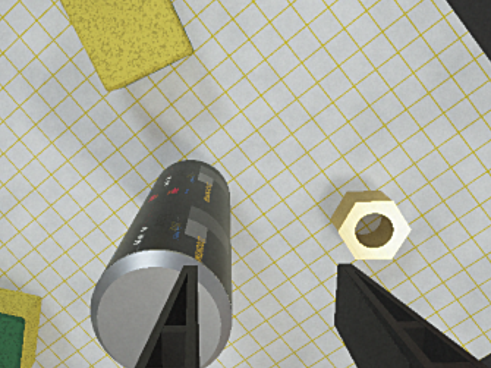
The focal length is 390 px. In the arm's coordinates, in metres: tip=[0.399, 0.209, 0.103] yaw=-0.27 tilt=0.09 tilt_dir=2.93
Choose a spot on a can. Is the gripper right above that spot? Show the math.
Can: at (159, 258)
Where the gripper would land: (241, 139)
Offset right in the image ≈ -0.033 m
Offset up in the image ≈ -0.015 m
Image right, in the arm's axes = (cos(yaw), sin(yaw)) = (cos(-0.27), sin(-0.27)) = (0.964, -0.267)
Image up, in the arm's axes = (-sin(yaw), cos(yaw)) = (0.267, 0.964)
Move = offset right × image right + offset up × image up = -0.033 × (0.964, -0.267) + (-0.015) × (0.267, 0.964) = (-0.036, -0.006) m
Goal = tip + move = (0.399, 0.209) + (-0.036, -0.006) = (0.363, 0.203) m
Length of the move = √((-0.036)² + (-0.006)²) = 0.036 m
Lined up (within 0.02 m)? 0.036 ≥ 0.02, so no
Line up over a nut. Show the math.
Nut: at (377, 238)
Where the gripper would land: (241, 139)
Offset right in the image ≈ 0.089 m
Offset up in the image ≈ -0.064 m
Image right, in the arm's axes = (cos(yaw), sin(yaw)) = (cos(-0.27), sin(-0.27)) = (0.964, -0.267)
Image up, in the arm's axes = (-sin(yaw), cos(yaw)) = (0.267, 0.964)
Move = offset right × image right + offset up × image up = 0.089 × (0.964, -0.267) + (-0.064) × (0.267, 0.964) = (0.069, -0.085) m
Goal = tip + move = (0.399, 0.209) + (0.069, -0.085) = (0.468, 0.124) m
Length of the move = √(0.069² + (-0.085)²) = 0.109 m
Lined up before moving (within 0.02 m)? 0.109 ≥ 0.02, so no
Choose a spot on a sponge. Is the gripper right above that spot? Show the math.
Sponge: at (116, 0)
Where the gripper would land: (241, 139)
Offset right in the image ≈ -0.072 m
Offset up in the image ≈ 0.086 m
Image right, in the arm's axes = (cos(yaw), sin(yaw)) = (cos(-0.27), sin(-0.27)) = (0.964, -0.267)
Image up, in the arm's axes = (-sin(yaw), cos(yaw)) = (0.267, 0.964)
Move = offset right × image right + offset up × image up = -0.072 × (0.964, -0.267) + 0.086 × (0.267, 0.964) = (-0.046, 0.102) m
Goal = tip + move = (0.399, 0.209) + (-0.046, 0.102) = (0.353, 0.311) m
Length of the move = √((-0.046)² + 0.102²) = 0.112 m
Lined up (within 0.02 m)? 0.112 ≥ 0.02, so no
